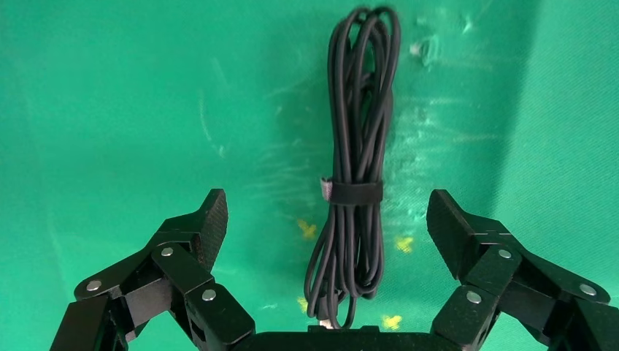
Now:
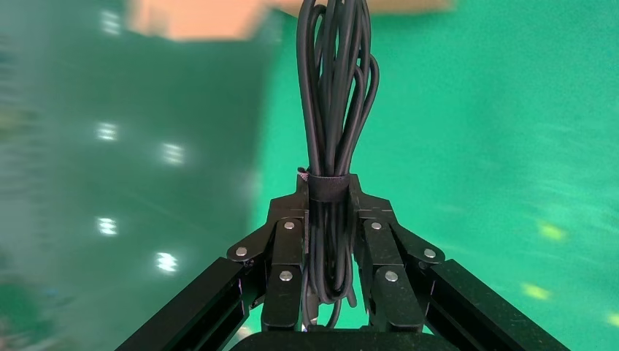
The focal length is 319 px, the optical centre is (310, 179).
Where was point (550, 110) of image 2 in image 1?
[256, 50]
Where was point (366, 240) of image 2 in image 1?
on the gripper
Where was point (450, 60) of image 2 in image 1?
out of view
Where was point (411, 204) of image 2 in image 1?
[128, 207]
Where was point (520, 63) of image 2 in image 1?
out of view
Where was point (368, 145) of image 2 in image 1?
[49, 127]
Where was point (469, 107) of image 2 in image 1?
[158, 53]
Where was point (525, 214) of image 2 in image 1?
[260, 203]
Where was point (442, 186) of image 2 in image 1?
[157, 177]
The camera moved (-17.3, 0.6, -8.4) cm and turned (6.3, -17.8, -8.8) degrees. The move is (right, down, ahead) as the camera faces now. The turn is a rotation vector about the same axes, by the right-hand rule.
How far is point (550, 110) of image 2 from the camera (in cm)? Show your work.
Same point in image 1: (256, 50)
Lens distortion: small
Corrected for the turn = (256, 50) rotated by (-6.3, 17.8, 8.8) degrees = (373, 90)
Shift in x = 373 - 550 = -177 px
Pixels from centre = 373 - 310 = 63 px
Depth = (focal length * move right - pixels from centre * move ahead) / shift = (319 * (-17.3) - 63 * (-8.4)) / (-177) = (-5518.7 - (-529.2)) / (-177) = -4989.5 / (-177) = 28.2 cm
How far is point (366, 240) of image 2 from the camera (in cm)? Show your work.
Same point in image 1: it moves with the camera, so can't triangulate
Depth by eye ~ 11.3 cm
